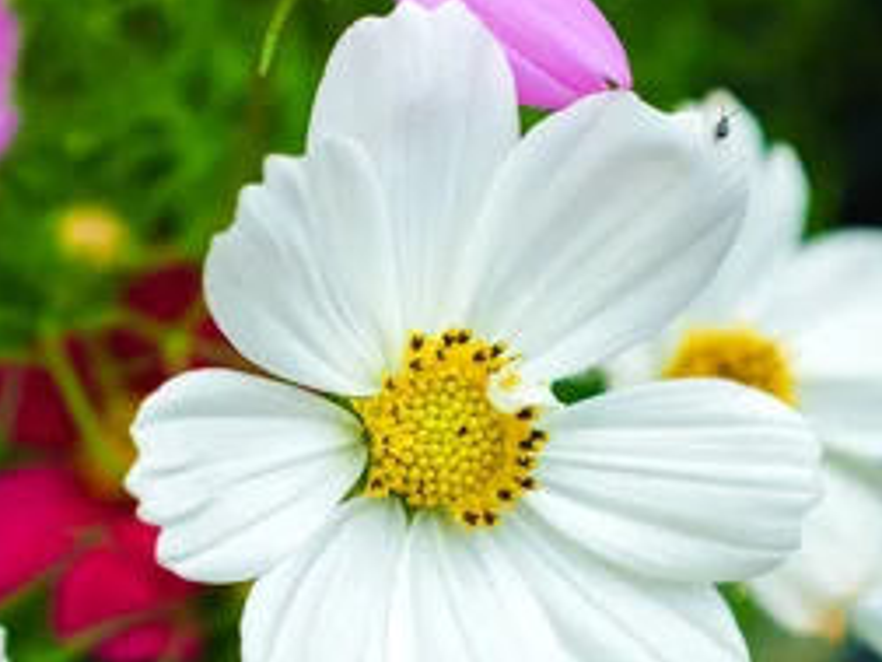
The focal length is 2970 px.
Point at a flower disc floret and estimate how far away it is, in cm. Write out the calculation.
Position in the image: (449, 432)
Endpoints: (411, 338), (488, 527)
Span in the image = √((488 - 411)² + (527 - 338)²) = 204 px
Physical span ≈ 1.8 cm
Depth = focal length × physical span / span in the image = 2970 × 1.8 / 204 = 26.2 cm
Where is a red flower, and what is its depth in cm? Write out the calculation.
Position in the image: (89, 481)
Endpoints: (75, 642), (134, 281)
Span in the image = √((134 - 75)² + (642 - 281)²) = 366 px
Physical span ≈ 3.8 cm
Depth = focal length × physical span / span in the image = 2970 × 3.8 / 366 = 30.8 cm
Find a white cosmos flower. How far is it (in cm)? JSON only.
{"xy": [467, 425], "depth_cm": 25.6}
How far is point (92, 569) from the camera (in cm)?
30.4
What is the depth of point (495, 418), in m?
0.256
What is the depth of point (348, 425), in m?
0.259
